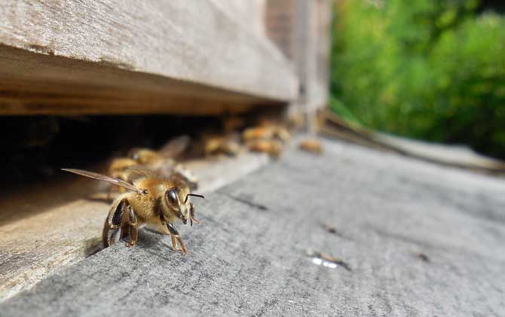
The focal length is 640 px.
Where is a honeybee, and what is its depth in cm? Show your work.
Location: (146, 206)
Edge pixels: (62, 168), (193, 209)
Apparent size = sqrt((193 - 62)^2 + (209 - 168)^2) = 137 px
Actual size: about 1.2 cm
Distance from the camera = focal length * actual size / apparent size = 640 * 1.2 / 137 = 5.6 cm
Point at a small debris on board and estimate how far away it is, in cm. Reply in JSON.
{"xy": [327, 260], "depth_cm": 6.3}
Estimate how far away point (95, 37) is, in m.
0.050
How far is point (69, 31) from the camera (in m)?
0.047
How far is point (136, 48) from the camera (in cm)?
5.5
